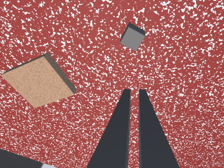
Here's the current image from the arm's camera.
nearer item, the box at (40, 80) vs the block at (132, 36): The block
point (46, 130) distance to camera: 52.3 centimetres
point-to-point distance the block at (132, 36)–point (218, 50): 19.1 centimetres
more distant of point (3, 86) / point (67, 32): Point (3, 86)
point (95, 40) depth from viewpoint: 31.0 centimetres
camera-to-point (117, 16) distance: 27.3 centimetres
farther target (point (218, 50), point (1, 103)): Point (1, 103)
